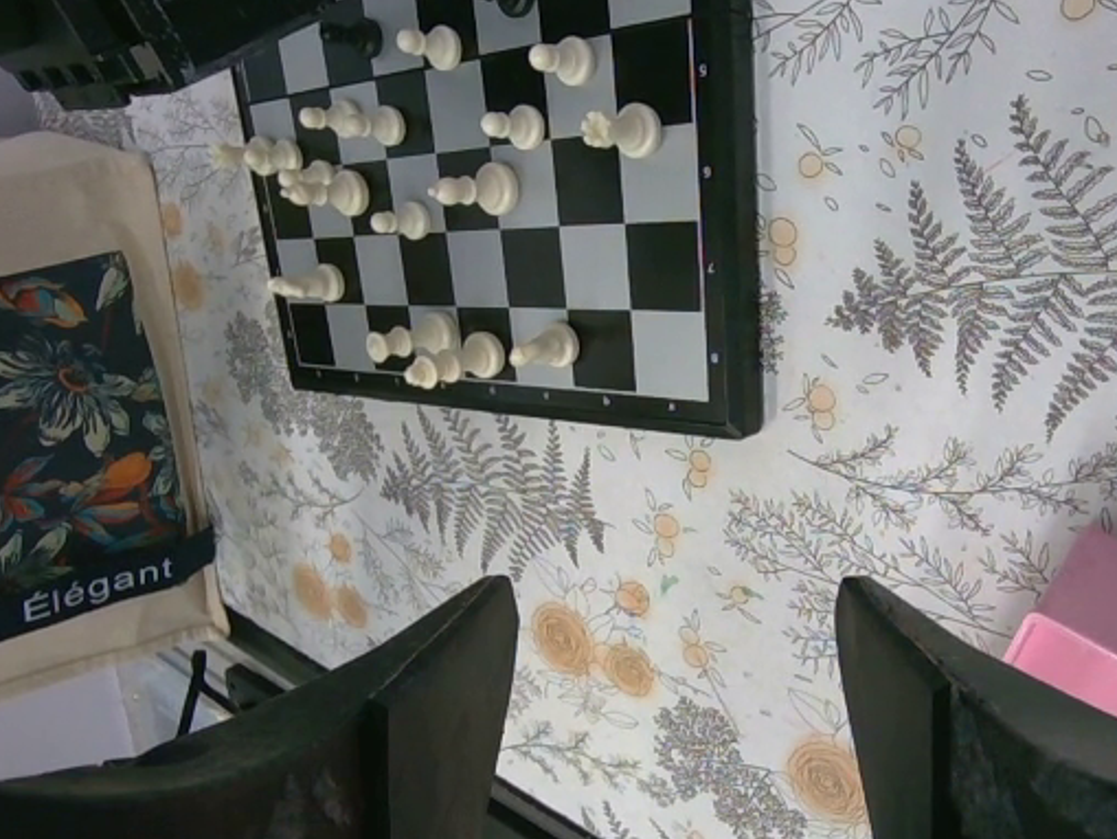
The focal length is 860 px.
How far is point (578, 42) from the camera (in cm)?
30.0
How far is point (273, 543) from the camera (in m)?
0.560
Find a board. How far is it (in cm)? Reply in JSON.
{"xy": [615, 247], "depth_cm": 32.1}
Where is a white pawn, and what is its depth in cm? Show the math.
Location: (571, 60)
Edges: (537, 44), (593, 70)
Span in the image = sqrt((593 - 537)**2 + (70 - 44)**2) = 62 px
Actual span ~ 2.1 cm
Depth = focal length * actual span / span in the image = 860 * 2.1 / 62 = 29.1 cm
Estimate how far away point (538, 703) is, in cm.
45.5
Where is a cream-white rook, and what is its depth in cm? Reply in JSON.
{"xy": [439, 45], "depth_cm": 33.0}
